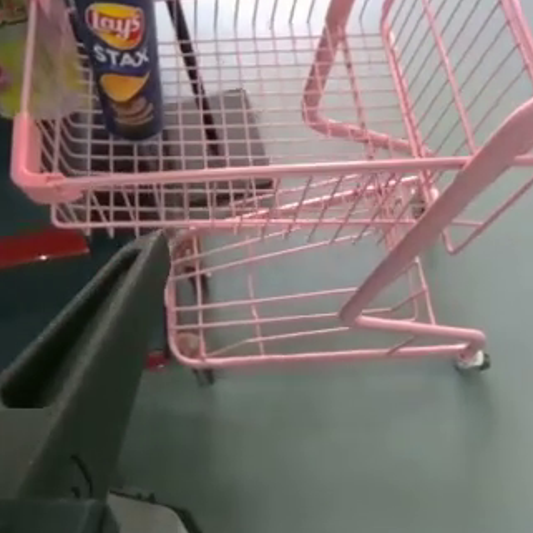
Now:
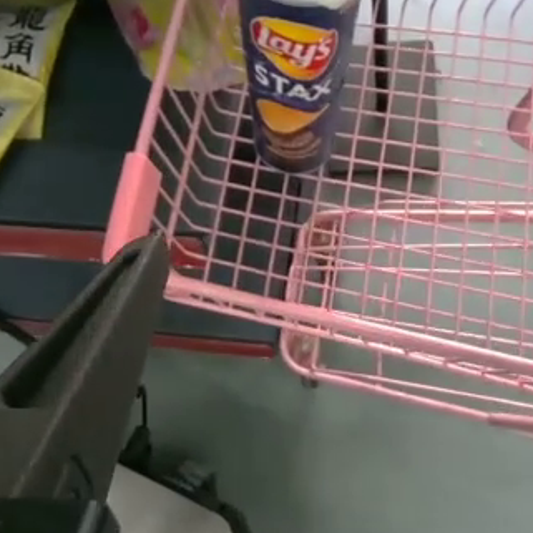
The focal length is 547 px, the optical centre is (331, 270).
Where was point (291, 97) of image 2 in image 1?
[123, 66]
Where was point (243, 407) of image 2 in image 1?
[150, 421]
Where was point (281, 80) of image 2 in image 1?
[113, 53]
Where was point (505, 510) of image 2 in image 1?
[397, 436]
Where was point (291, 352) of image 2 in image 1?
[181, 351]
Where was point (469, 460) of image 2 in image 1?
[357, 405]
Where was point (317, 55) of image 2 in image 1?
[133, 27]
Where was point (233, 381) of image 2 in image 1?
[135, 400]
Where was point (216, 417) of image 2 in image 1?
[127, 437]
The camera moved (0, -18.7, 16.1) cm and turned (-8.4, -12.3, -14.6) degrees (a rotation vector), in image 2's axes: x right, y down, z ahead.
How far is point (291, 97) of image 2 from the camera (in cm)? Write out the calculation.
Match in image 1: (123, 66)
Lens distortion: small
Corrected for the turn = (123, 66) rotated by (8.4, 12.3, 14.6) degrees = (306, -52)
Parallax in y = -52 - 97 = -149 px
Pixels from centre = -52 - 270 = -322 px
Depth = (focal length * move down - pixels from centre * move ahead) / parallax = (547 * (-18.7) - (-322) * 16.1) / (-149) = (-10228.9 - (-5184.2)) / (-149) = -5044.7 / (-149) = 33.9 cm
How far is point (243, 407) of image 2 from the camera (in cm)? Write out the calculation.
Match in image 1: (150, 421)
Lens distortion: small
Corrected for the turn = (150, 421) rotated by (8.4, 12.3, 14.6) degrees = (255, 301)
Parallax in y = 301 - 407 = -106 px
Pixels from centre = 301 - 270 = 31 px
Depth = (focal length * move down - pixels from centre * move ahead) / parallax = (547 * (-18.7) - 31 * 16.1) / (-106) = (-10228.9 - 499.1) / (-106) = -10728 / (-106) = 101.2 cm
